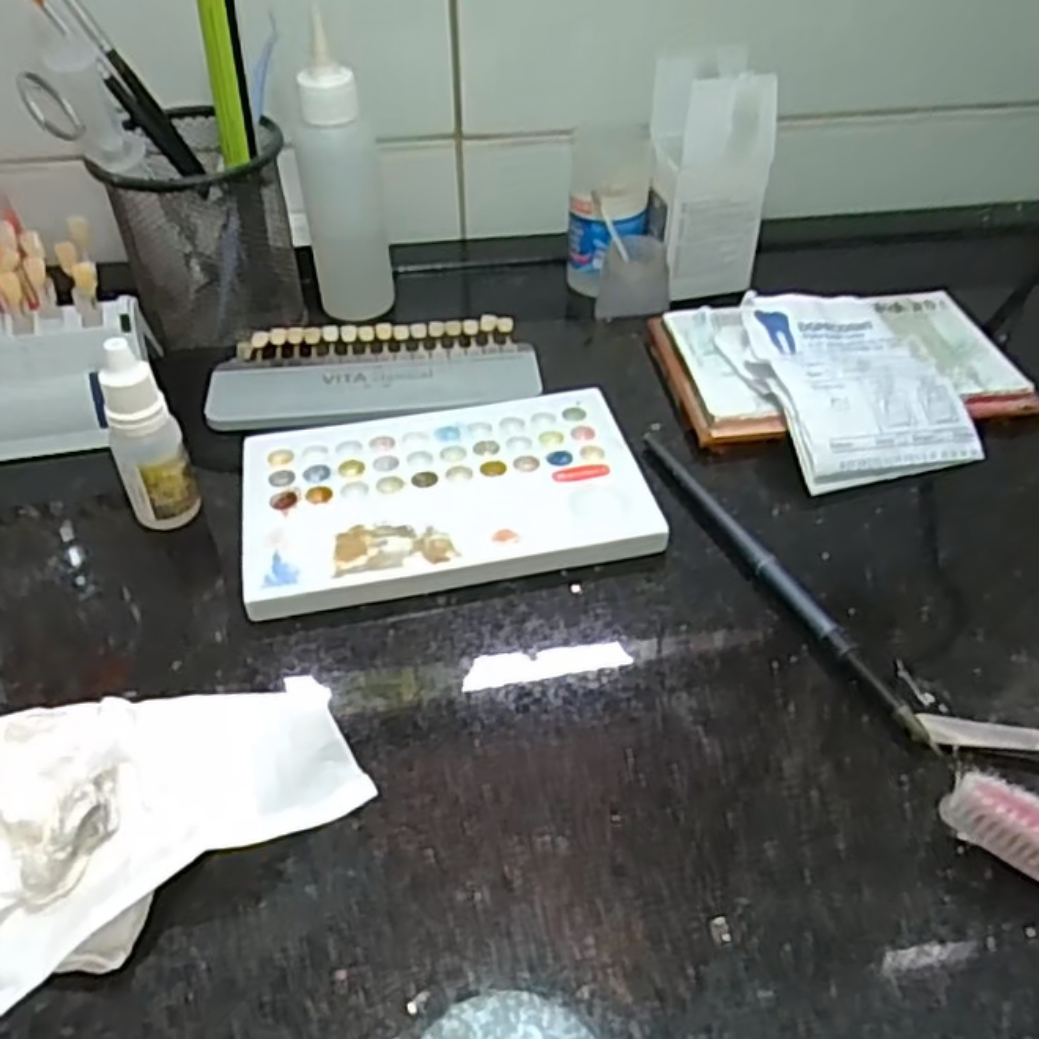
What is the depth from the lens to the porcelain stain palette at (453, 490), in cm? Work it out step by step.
Edges: (240, 538), (648, 481)
Actual size parallel to the image plane ≈ 16.2 cm
Apparent size = √((648 - 240)² + (538 - 481)²) = 412 px
Focal length ≈ 930 px
Distance = focal length × actual size / apparent size = 930 × 16.2 / 412 = 36.6 cm
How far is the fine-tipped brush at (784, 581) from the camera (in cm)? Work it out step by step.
Edges: (642, 441), (936, 745)
Actual size parallel to the image plane ≈ 15.3 cm
Apparent size = √((936 - 642)² + (745 - 441)²) = 423 px
Distance = focal length × actual size / apparent size = 930 × 15.3 / 423 = 33.6 cm
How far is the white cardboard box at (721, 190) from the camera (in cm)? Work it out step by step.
Edges: (716, 48), (716, 297)
Actual size parallel to the image plane ≈ 13.6 cm
Apparent size = 297 - 48 = 249 px
Distance = focal length × actual size / apparent size = 930 × 13.6 / 249 = 50.8 cm
